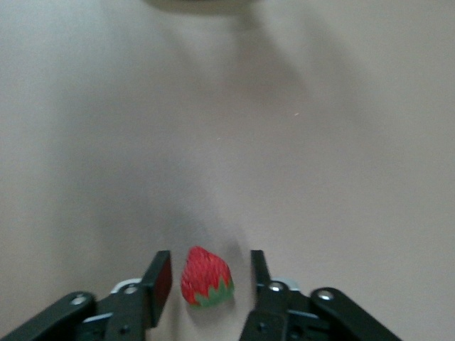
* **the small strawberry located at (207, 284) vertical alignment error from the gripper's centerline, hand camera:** 0.7 cm down
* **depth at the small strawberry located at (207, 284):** 16.2 cm
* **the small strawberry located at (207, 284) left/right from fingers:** 0.2 cm to the left
